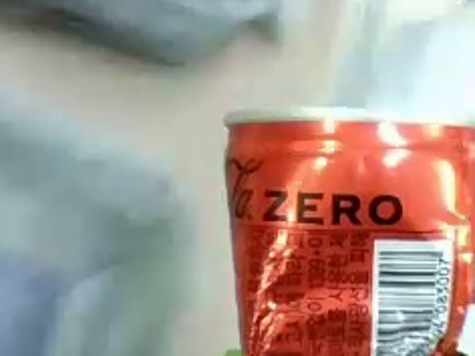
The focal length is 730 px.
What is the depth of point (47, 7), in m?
0.378
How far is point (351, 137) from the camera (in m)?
0.119
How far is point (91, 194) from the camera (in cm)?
31.6
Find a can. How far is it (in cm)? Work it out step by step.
Location: (357, 204)
Edges: (238, 296), (471, 296)
Span in the image = 471 − 238 = 233 px
True span ≈ 4.2 cm
Depth = focal length × true span ÷ span in the image = 730 × 4.2 ÷ 233 = 13.2 cm
